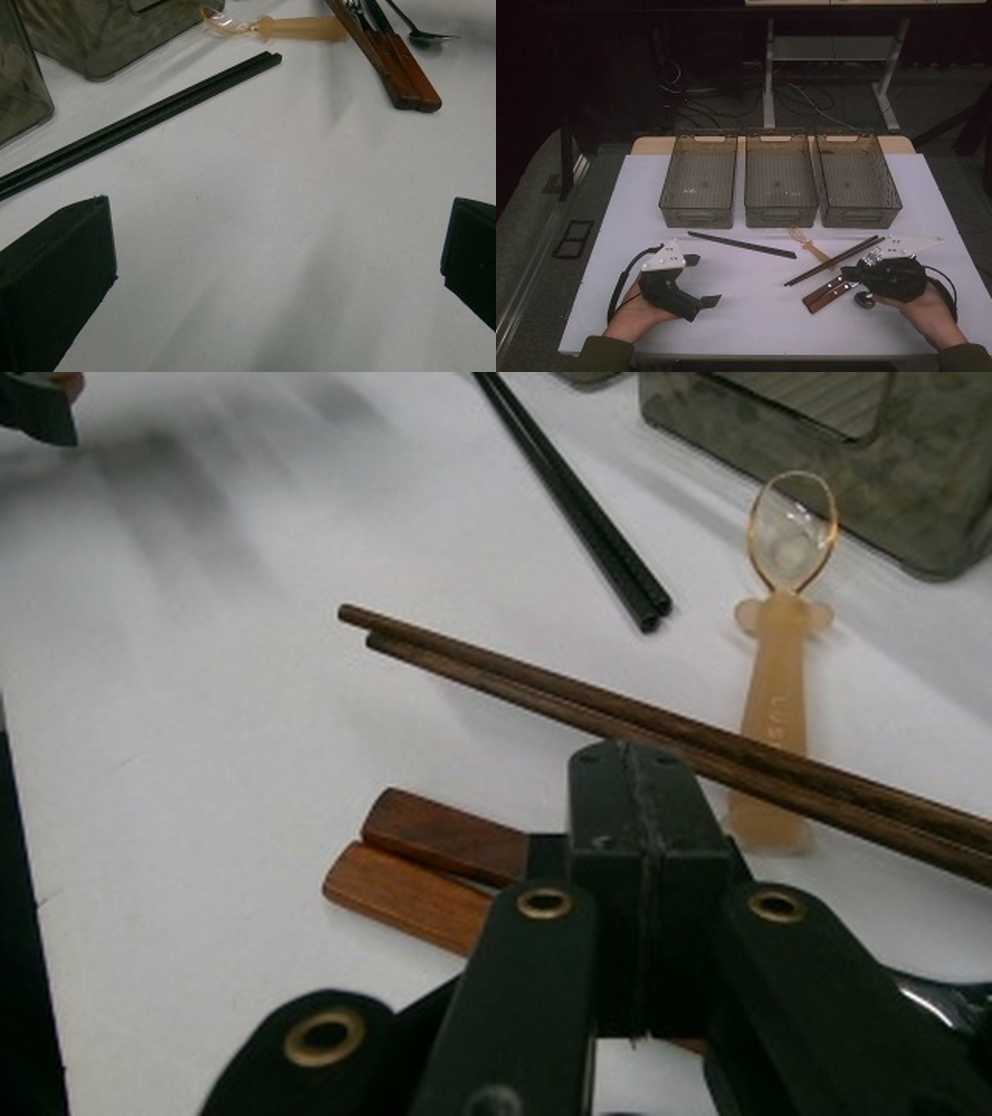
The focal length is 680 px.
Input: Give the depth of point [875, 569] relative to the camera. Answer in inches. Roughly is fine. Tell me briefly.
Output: The depth of point [875, 569] is 8 inches.
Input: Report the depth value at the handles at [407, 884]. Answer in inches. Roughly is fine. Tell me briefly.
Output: The handles at [407, 884] has a depth from the camera of 6 inches.
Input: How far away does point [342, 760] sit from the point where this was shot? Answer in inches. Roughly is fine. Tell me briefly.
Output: The distance between the lens and point [342, 760] is 8 inches.
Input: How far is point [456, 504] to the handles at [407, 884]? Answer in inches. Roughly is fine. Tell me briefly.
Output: As the crow flies, point [456, 504] to the handles at [407, 884] is 7 inches.
